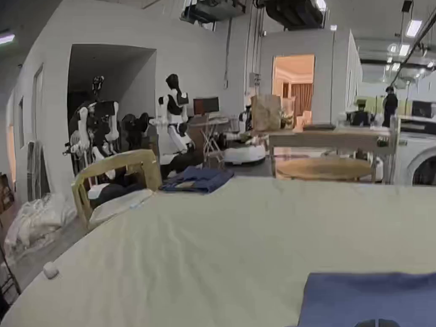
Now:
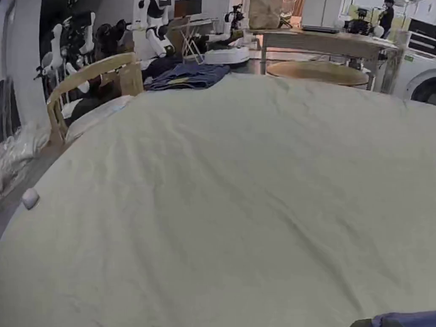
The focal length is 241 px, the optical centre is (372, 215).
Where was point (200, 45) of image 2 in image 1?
[219, 143]
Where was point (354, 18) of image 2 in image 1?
[355, 109]
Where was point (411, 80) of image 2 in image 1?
[409, 164]
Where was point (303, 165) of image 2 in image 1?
[279, 271]
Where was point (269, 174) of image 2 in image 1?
[247, 281]
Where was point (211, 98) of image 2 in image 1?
[212, 202]
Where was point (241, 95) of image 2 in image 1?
[240, 200]
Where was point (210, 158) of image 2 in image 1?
[200, 264]
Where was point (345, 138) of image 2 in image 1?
[328, 239]
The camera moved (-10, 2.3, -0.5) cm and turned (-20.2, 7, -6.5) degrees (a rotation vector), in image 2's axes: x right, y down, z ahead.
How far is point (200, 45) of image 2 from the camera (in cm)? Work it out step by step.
Same point in image 1: (219, 143)
Lens distortion: too large to triangulate
Estimated depth: about 245.0 cm
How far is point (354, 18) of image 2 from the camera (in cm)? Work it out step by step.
Same point in image 1: (355, 109)
Lens distortion: too large to triangulate
Estimated depth: about 199.2 cm
